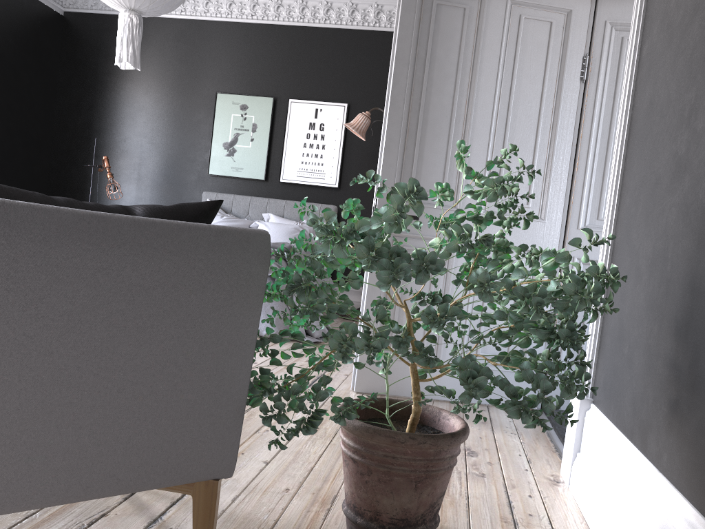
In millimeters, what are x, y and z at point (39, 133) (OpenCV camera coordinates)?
(-4170, -1901, 8134)

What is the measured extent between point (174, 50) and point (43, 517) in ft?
24.8

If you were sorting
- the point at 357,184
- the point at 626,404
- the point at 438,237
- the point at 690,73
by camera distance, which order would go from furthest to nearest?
the point at 357,184, the point at 626,404, the point at 690,73, the point at 438,237

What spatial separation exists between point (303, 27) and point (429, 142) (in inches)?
203

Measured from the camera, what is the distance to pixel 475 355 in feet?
4.60

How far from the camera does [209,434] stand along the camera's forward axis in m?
1.25

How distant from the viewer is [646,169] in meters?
1.95

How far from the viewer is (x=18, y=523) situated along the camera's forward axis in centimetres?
154

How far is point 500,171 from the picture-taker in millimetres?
3386

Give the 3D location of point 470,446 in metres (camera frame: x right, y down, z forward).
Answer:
(0.51, 0.73, 2.64)

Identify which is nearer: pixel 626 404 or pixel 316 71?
pixel 626 404

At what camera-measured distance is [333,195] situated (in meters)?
7.76

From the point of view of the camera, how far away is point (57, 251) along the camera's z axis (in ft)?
3.28

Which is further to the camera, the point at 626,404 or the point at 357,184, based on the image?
the point at 357,184

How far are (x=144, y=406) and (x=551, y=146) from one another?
9.44ft

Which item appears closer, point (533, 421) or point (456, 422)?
point (533, 421)

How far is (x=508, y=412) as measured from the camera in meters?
1.23

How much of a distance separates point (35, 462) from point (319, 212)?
6.68 m

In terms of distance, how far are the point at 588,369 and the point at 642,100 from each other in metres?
0.98

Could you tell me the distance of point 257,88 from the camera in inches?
310

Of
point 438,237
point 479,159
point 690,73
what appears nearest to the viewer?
point 438,237

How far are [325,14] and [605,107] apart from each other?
5139mm

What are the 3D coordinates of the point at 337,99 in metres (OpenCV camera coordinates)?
(-0.20, -2.24, 7.72)
